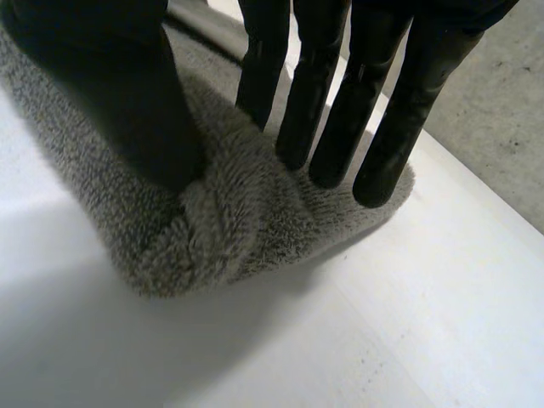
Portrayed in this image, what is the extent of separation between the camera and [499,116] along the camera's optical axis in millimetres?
562

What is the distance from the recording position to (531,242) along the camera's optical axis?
1.579ft

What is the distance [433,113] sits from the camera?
0.62 m

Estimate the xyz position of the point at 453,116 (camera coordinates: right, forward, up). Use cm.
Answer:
(33.6, 60.6, 15.5)

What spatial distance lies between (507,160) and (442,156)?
0.365 ft

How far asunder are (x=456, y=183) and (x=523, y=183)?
161 millimetres

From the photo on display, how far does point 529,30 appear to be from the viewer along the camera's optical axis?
52.1 centimetres

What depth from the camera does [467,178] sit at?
547 millimetres

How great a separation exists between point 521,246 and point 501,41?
1.119ft

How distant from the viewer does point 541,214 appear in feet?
1.79

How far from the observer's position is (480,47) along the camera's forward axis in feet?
1.85

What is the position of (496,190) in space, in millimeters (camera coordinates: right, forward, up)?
(397, 578, 18)

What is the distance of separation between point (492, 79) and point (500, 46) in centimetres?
5.2

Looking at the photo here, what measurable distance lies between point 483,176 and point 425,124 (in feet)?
0.46

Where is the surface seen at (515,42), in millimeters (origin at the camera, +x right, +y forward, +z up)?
(396, 533, 256)

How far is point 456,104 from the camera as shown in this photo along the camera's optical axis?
1.969 ft

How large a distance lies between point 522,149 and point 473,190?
133 mm

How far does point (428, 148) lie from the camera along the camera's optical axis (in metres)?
0.56
